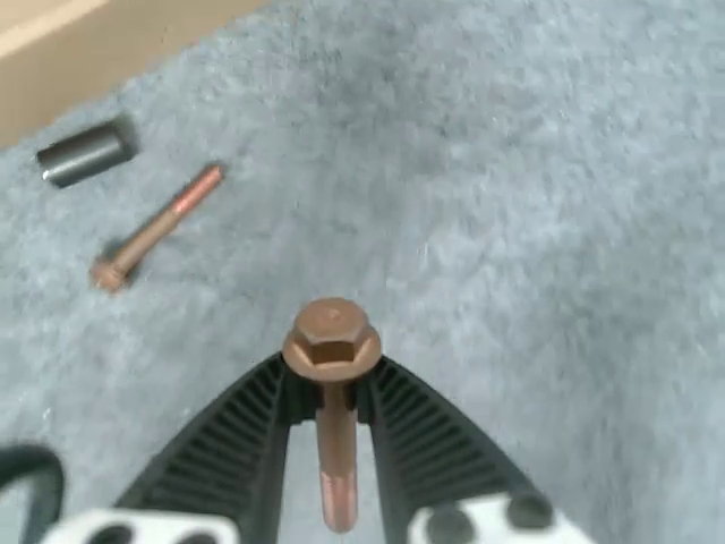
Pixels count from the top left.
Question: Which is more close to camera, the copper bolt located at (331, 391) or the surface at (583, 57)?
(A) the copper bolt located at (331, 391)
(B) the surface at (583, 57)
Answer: A

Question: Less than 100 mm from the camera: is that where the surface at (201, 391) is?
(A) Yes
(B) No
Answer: B

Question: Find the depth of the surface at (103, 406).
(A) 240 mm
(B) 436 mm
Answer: A

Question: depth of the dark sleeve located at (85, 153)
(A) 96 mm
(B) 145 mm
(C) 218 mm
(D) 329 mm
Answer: C

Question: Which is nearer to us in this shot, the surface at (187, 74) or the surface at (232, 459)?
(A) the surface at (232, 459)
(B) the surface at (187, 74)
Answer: A

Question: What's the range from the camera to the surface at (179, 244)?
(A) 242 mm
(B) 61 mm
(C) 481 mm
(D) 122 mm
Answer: A

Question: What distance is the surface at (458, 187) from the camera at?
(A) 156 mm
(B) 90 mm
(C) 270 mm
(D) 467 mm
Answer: C

